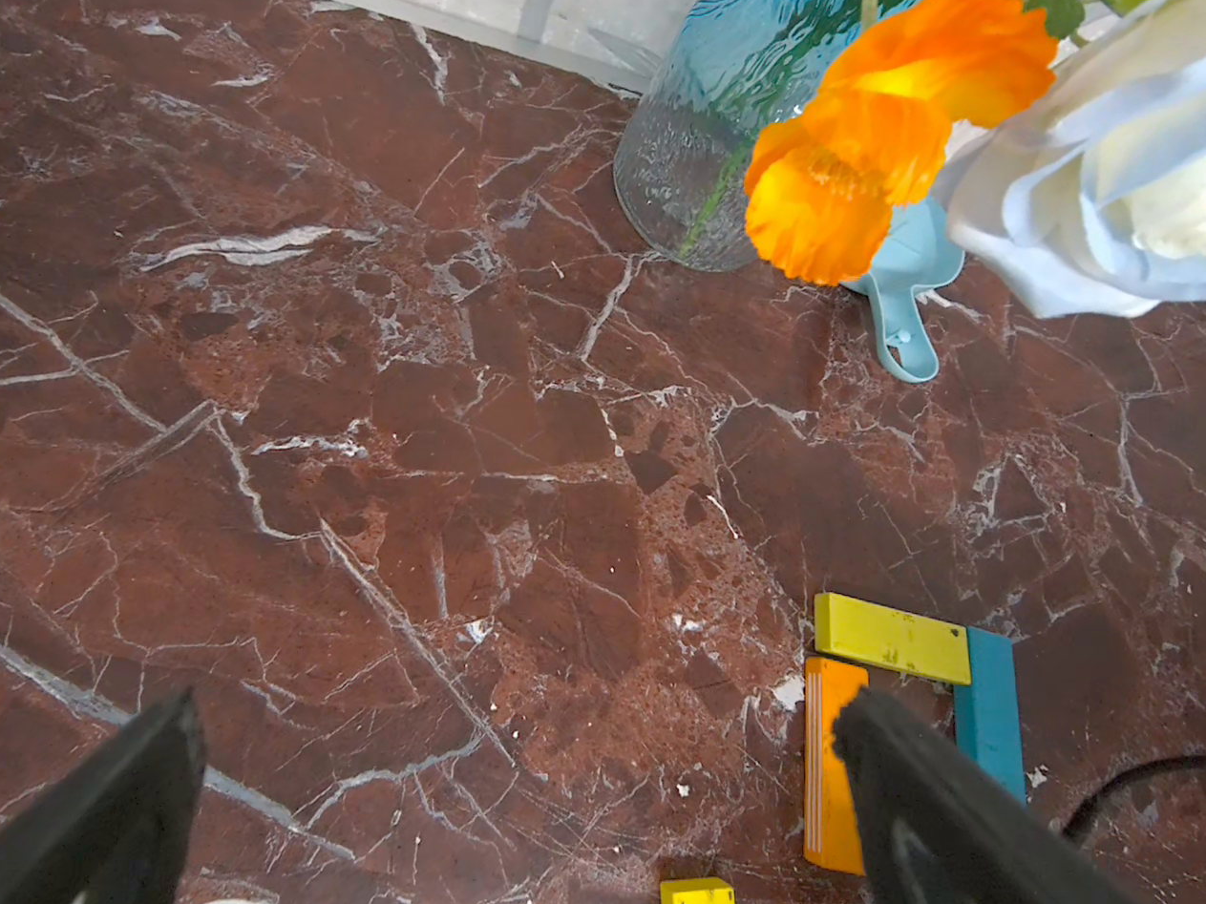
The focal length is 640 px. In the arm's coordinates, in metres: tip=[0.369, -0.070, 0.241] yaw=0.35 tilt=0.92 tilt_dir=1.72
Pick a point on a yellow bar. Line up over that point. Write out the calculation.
Yellow bar: pixel (891, 638)
Where the gripper would land: (397, 691)
Gap right in the image ~ 0.267 m
Gap up in the image ~ 0.022 m
Image right, in the arm's axes = (cos(yaw), sin(yaw)) = (cos(0.35), sin(0.35)) = (0.939, 0.343)
Image up, in the arm's axes = (-sin(yaw), cos(yaw)) = (-0.343, 0.939)
Move = gap right * image right + gap up * image up = 0.267 * (0.939, 0.343) + 0.022 * (-0.343, 0.939) = (0.243, 0.112) m
Target = tip + move = (0.369, -0.070) + (0.243, 0.112) = (0.612, 0.042) m
Length of the move = sqrt(0.243**2 + 0.112**2) = 0.268 m
Lined up before the move (within 0.02 m)? 0.268 >= 0.02, so no
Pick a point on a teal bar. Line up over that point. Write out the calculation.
Teal bar: pixel (986, 709)
Where the gripper would land: (397, 691)
Gap right in the image ~ 0.320 m
Gap up in the image ~ -0.012 m
Image right, in the arm's axes = (cos(yaw), sin(yaw)) = (cos(0.35), sin(0.35)) = (0.939, 0.343)
Image up, in the arm's axes = (-sin(yaw), cos(yaw)) = (-0.343, 0.939)
Move = gap right * image right + gap up * image up = 0.320 * (0.939, 0.343) + (-0.012) * (-0.343, 0.939) = (0.305, 0.098) m
Target = tip + move = (0.369, -0.070) + (0.305, 0.098) = (0.674, 0.028) m
Length of the move = sqrt(0.305**2 + 0.098**2) = 0.320 m
Lined up before the move (within 0.02 m)? 0.320 >= 0.02, so no
